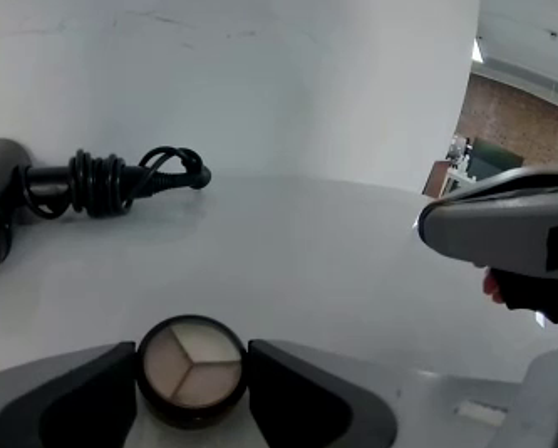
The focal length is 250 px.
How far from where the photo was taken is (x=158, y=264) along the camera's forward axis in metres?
0.162

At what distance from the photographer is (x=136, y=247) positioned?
0.553ft

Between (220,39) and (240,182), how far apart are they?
0.575 ft

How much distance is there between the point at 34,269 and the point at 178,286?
0.104m

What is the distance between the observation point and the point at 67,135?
0.175 m

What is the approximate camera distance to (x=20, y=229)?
0.135 metres

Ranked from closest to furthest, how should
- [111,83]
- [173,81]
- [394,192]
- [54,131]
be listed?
[54,131] → [111,83] → [173,81] → [394,192]

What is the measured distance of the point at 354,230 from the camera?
287 mm

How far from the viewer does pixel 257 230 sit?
23.6 centimetres

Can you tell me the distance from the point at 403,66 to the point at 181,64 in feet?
1.898

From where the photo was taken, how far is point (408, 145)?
813mm

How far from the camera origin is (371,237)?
285 mm

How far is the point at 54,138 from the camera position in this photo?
0.166m

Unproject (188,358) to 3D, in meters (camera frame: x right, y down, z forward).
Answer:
(-0.034, 0.057, 0.093)

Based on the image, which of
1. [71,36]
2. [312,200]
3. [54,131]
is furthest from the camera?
[312,200]

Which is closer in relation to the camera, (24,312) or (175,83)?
(24,312)

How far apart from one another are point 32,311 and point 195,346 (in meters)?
0.103

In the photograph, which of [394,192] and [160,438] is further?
[394,192]

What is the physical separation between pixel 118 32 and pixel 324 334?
0.301m

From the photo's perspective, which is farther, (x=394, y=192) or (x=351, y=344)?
(x=394, y=192)

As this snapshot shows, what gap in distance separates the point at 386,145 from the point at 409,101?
155 millimetres

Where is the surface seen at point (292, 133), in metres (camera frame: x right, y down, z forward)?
(0.026, -0.144, 0.403)

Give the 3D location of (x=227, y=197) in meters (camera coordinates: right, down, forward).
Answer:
(-0.057, -0.030, 0.277)
